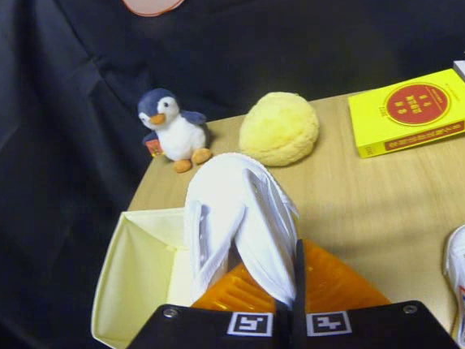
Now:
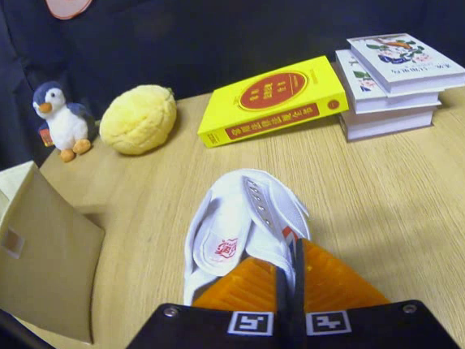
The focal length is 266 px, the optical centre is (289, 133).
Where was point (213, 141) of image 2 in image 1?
[369, 153]
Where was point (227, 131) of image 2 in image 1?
[386, 144]
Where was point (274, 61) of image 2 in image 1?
[392, 66]
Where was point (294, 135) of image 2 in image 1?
[440, 145]
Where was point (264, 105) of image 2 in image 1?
[417, 119]
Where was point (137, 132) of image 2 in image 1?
[291, 147]
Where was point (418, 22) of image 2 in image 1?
out of view
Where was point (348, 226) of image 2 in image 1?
out of view
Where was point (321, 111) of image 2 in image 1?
out of view
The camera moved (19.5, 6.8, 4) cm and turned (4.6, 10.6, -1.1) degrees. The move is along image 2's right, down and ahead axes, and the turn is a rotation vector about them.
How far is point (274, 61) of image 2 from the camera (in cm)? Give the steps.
In image 1: (392, 66)
Lens distortion: too large to triangulate
Estimated depth ~ 67.6 cm
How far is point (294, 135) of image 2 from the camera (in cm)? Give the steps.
In image 1: (440, 145)
Lens distortion: too large to triangulate
Estimated depth ~ 45.4 cm
